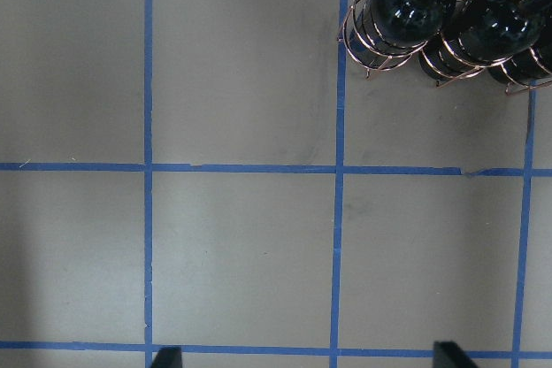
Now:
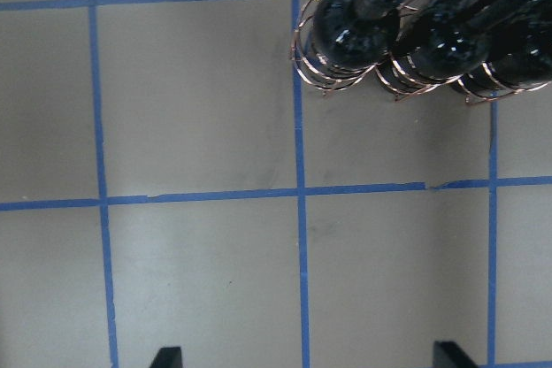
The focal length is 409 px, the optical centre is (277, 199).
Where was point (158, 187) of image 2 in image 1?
[202, 156]
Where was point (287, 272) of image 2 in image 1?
[321, 247]
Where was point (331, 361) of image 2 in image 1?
[357, 337]
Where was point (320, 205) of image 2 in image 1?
[357, 184]
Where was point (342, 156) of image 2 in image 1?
[382, 137]
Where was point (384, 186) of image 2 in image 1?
[420, 168]
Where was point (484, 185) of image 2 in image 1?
[519, 174]
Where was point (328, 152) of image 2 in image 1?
[368, 133]
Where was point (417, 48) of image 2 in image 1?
[471, 28]
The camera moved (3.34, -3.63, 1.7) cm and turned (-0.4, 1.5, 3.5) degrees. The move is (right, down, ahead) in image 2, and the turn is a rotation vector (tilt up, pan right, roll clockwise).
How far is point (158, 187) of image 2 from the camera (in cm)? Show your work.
Match in image 1: (202, 156)
Lens distortion: small
Corrected for the turn = (202, 156) rotated by (0.4, -1.5, -3.5) degrees = (188, 158)
Disparity in x = 188 - 158 = 30 px
Pixels from centre = 188 - 277 = -89 px
Depth = (focal length * move right - pixels from centre * move ahead) / disparity = (409 * 3.34 - (-89) * 1.7) / 30 = (1366.06 - (-151.3)) / 30 = 1517.36 / 30 = 50.6 cm
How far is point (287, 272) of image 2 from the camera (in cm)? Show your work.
Match in image 1: (321, 247)
Lens distortion: small
Corrected for the turn = (321, 247) rotated by (0.4, -1.5, -3.5) degrees = (313, 242)
Disparity in y = 242 - 272 = -30 px
Pixels from centre = 242 - 199 = 43 px
Depth = (focal length * move down - pixels from centre * move ahead) / disparity = (409 * (-3.63) - 43 * 1.7) / (-30) = (-1484.67 - 73.1) / (-30) = -1557.77 / (-30) = 51.9 cm
